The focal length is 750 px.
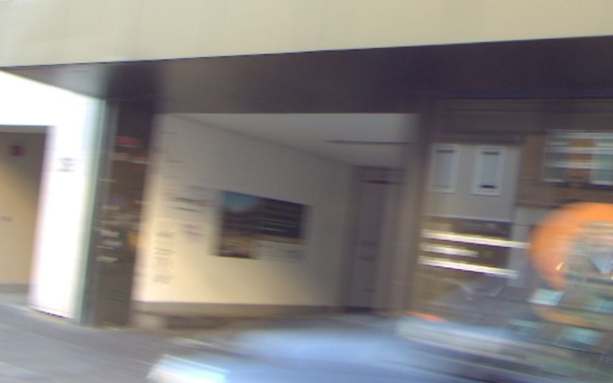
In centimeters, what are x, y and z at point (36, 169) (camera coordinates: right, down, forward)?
(-489, -33, 1552)

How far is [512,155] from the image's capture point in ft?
28.1

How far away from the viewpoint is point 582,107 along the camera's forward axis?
21.6 ft

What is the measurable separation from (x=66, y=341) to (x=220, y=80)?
444cm

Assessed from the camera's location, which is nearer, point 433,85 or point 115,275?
point 433,85

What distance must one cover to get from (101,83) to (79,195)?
2.36 metres

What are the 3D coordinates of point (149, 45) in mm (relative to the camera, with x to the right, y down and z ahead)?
(-1446, -1335, 7915)

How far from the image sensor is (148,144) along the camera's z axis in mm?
11324

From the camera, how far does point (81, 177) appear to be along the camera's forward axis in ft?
37.2

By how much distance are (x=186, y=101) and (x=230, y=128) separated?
69 centimetres

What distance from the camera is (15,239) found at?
15.2 metres

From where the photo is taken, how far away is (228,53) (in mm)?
7137

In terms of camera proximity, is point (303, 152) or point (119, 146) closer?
point (119, 146)

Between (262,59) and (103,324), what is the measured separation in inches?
215

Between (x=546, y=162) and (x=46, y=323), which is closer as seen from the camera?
(x=546, y=162)

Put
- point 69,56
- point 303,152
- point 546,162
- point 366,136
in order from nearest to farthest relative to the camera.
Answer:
1. point 546,162
2. point 69,56
3. point 366,136
4. point 303,152

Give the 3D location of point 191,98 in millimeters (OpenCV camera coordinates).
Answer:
(-1594, -1294, 11823)

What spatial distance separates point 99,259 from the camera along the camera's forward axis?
35.6 feet

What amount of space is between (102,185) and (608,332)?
8.69 m

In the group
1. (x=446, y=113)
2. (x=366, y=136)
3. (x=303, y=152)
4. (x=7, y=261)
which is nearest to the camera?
(x=446, y=113)

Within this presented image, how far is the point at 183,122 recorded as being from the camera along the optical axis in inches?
464

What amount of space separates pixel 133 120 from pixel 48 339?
3089 millimetres

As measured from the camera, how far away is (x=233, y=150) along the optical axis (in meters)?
12.5
